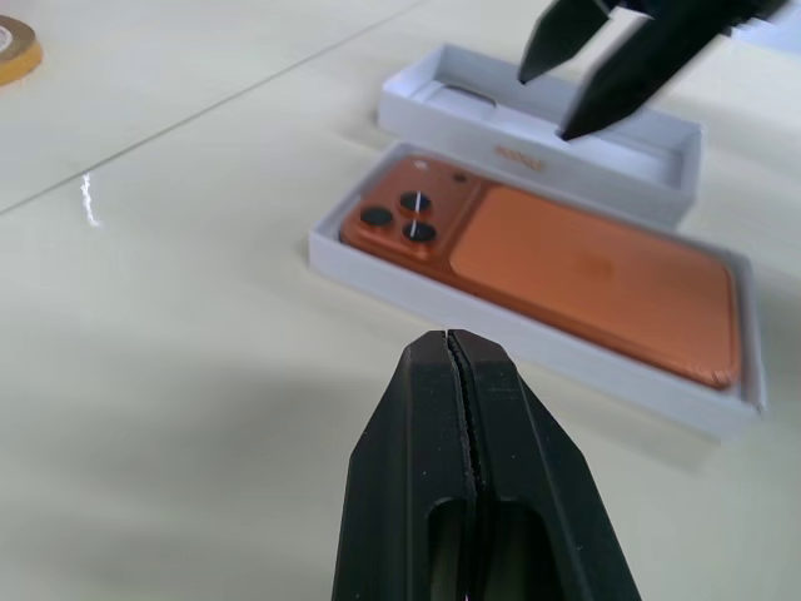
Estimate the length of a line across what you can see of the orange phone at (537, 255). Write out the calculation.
Physical size ≈ 15.9 cm
Endpoints: (366, 191), (737, 330)
Apparent size = √((737 - 366)² + (330 - 191)²) = 396 px
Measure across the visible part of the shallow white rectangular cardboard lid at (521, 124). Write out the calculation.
Physical size ≈ 19.2 cm
Endpoints: (387, 80), (697, 183)
Apparent size = √((697 - 387)² + (183 - 80)²) = 327 px
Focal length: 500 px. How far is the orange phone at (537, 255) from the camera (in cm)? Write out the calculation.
Depth = focal length × physical size / apparent size = 500 × 15.9 / 396 = 20.1 cm
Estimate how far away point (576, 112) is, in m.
0.17
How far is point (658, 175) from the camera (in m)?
0.30
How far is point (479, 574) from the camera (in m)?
0.06
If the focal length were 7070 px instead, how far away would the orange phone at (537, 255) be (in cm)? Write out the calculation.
Depth = focal length × physical size / apparent size = 7070 × 15.9 / 396 = 283.9 cm
